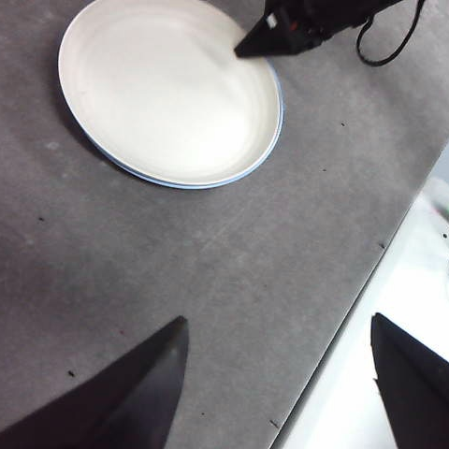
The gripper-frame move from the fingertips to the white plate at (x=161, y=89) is 121 mm left, 49 mm up and 343 mm forward.
